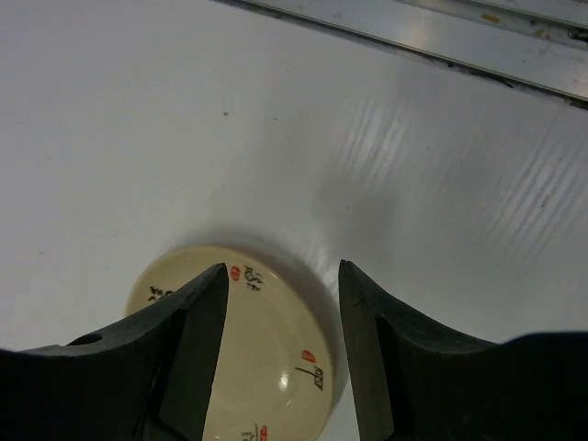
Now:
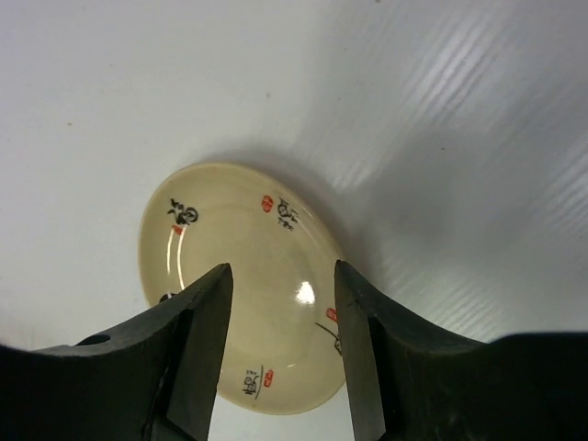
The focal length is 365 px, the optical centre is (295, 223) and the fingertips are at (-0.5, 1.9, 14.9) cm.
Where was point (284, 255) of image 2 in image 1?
[256, 313]
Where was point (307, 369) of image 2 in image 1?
[295, 414]
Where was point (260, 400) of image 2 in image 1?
out of view
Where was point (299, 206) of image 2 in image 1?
[262, 269]
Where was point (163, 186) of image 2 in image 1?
[141, 277]
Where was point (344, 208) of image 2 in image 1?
[301, 266]
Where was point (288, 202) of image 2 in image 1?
[253, 268]
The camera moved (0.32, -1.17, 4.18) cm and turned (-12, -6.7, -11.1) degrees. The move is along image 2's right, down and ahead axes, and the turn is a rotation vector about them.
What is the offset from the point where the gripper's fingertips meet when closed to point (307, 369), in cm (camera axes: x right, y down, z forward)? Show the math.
Match in image 1: (295, 414)
Lens distortion: small
Without the rotation = (295, 414) rotated by (12, 6.7, 11.1) degrees = (309, 326)
Parallax in y = 326 − 369 = -43 px
Pixels from centre = 326 − 223 = 103 px
Depth = (focal length × move down − pixels from centre × move ahead) / parallax = (365 × (-1.17) − 103 × 4.18) / (-43) = (-427.05 − 430.54) / (-43) = -857.59 / (-43) = 19.9 cm
Right of the camera = (x − centre x) × depth / focal length = (307 − 295) × 19.9 / 365 = 0.7 cm
Down from the camera = (y − centre y) × depth / focal length = (369 − 223) × 19.9 / 365 = 8.0 cm
From the fingertips = (right, down, depth) − fingertips = (0.7, 8.0, 19.9) − (-0.5, 1.9, 14.9) = (1.2, 6.1, 5.0) cm
Is that point where the fingertips would close? no
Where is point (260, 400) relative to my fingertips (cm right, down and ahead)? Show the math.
Match in image 1: out of view, so can't triangulate
Depth by eye ≈ 22.0 cm
Right of the camera ≈ -2.2 cm
Down from the camera ≈ 10.8 cm
From the fingertips = (right, down, depth) − fingertips = (-2.2, 10.8, 22.0) − (-0.5, 1.9, 14.9) = (-1.7, 8.9, 7.1) cm
Is that point where the fingertips would close? no
